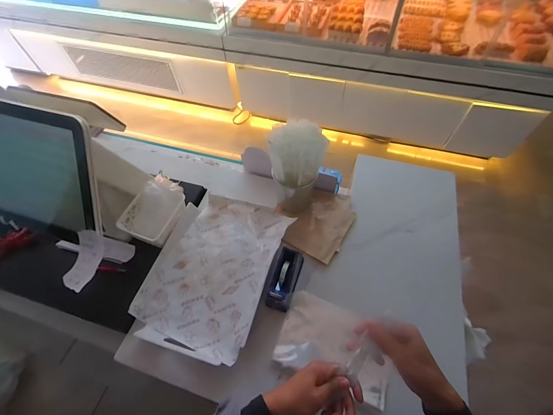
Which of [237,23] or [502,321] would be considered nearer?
[502,321]

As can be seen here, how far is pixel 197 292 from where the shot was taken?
0.660 metres

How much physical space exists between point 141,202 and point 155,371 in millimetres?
387

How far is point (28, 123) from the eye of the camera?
17.53 inches

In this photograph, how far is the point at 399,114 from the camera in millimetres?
1933

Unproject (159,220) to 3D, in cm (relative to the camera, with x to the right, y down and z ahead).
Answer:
(-28.9, 3.2, 66.3)

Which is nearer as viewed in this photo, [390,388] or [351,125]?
[390,388]

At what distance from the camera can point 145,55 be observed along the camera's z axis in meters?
2.203

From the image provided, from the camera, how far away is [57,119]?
1.382ft

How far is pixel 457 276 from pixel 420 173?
287 mm

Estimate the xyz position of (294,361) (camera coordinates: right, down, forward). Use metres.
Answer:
(0.037, 0.321, 0.561)

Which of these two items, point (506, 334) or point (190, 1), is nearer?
point (506, 334)

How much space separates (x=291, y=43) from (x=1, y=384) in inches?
92.43

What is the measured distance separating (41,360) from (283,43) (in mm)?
2221

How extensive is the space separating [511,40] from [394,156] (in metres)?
0.991

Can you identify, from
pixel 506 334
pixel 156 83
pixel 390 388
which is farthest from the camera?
pixel 156 83

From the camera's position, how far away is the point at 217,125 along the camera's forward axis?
8.288 ft

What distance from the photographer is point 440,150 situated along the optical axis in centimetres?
207.5

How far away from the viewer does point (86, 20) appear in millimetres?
2056

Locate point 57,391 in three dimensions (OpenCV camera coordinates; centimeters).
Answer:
(-111.0, 93.2, 139.1)

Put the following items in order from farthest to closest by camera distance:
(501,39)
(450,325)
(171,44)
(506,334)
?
1. (171,44)
2. (501,39)
3. (506,334)
4. (450,325)

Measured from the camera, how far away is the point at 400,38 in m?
1.603

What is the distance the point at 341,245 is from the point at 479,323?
4.322 ft
